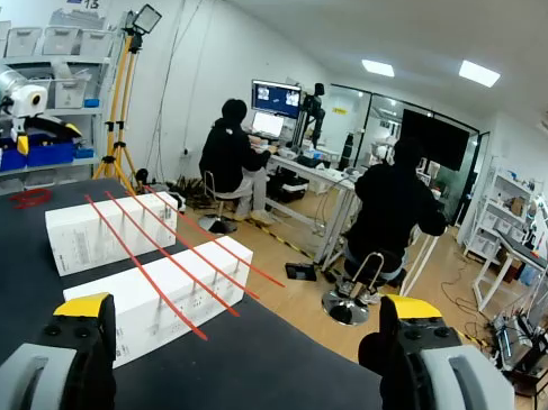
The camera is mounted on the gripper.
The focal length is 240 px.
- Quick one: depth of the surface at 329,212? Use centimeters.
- 335.9 cm
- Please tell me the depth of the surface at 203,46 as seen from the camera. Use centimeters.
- 240.7 cm
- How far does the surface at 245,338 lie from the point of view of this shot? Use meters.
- 0.331 m
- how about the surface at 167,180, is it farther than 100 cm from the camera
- yes
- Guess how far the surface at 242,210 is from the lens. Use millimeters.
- 2383 mm
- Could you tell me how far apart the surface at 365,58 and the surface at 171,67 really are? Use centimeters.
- 333.7 cm
